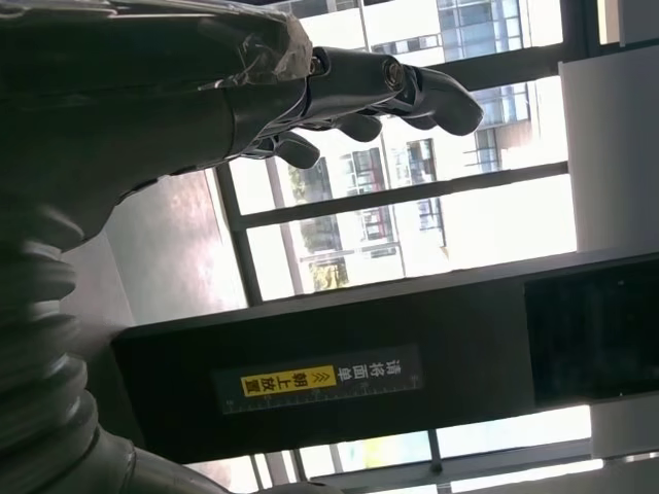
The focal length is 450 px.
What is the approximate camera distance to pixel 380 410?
37.5 centimetres

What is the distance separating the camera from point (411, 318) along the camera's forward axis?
1.167 feet

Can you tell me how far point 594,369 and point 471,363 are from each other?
0.330 ft

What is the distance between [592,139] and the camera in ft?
6.46

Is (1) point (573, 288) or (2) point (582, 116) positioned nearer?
(1) point (573, 288)

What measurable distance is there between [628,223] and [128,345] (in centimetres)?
226.7

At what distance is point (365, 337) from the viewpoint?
364 mm

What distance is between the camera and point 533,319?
1.118 feet

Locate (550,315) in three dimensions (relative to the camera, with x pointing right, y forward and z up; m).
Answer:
(0.176, 0.338, -0.055)

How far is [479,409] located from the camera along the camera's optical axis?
363 mm

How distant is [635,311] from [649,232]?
2.09 metres

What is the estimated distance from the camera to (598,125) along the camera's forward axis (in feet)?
6.41

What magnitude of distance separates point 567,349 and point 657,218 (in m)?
2.12

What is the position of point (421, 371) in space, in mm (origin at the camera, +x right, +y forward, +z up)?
(77, 363, -103)

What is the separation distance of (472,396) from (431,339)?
0.06 metres

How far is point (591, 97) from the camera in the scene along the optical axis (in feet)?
6.38

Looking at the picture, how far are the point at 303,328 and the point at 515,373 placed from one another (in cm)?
17.8

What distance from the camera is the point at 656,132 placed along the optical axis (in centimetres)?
190.1

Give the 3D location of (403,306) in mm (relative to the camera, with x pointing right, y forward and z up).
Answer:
(60, 355, -48)

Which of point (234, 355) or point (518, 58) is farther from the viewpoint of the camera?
point (518, 58)

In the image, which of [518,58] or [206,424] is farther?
[518,58]
